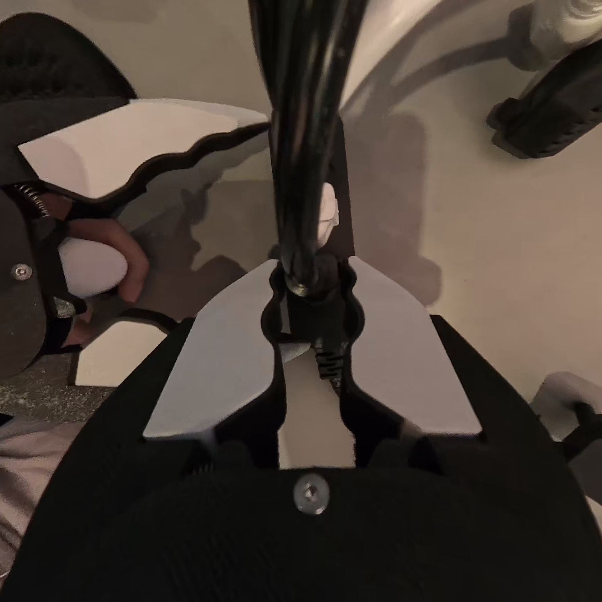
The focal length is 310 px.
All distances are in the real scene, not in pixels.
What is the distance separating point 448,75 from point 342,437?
0.22 metres

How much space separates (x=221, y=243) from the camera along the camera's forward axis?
19.8cm

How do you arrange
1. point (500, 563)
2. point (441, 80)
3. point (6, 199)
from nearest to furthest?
point (500, 563) → point (6, 199) → point (441, 80)

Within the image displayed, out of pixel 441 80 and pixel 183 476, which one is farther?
pixel 441 80

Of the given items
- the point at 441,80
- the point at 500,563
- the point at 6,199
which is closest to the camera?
the point at 500,563

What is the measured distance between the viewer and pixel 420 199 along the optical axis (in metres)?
0.16

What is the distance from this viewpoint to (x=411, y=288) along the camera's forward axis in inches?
6.78

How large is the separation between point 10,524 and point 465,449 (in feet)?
1.12

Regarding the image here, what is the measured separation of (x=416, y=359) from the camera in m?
0.08

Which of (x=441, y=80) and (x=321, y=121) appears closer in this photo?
(x=321, y=121)

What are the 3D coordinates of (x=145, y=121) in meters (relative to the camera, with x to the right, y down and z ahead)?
(-0.059, -0.069, 0.115)

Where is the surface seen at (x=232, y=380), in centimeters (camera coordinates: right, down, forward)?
(-1.6, 1.9, 7.7)

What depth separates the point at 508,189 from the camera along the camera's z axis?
0.490 ft

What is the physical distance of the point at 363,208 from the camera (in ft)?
0.56

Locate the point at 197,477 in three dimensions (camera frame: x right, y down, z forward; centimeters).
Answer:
(-1.7, 3.0, 5.6)

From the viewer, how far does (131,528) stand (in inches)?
1.98

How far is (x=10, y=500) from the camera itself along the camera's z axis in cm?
25.9

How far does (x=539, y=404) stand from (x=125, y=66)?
32.0cm

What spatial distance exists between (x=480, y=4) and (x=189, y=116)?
6.01 inches

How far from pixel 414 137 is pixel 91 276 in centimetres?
17.2

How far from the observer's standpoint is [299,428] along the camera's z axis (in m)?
0.21

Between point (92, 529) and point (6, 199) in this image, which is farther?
point (6, 199)

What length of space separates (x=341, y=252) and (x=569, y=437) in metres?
0.14
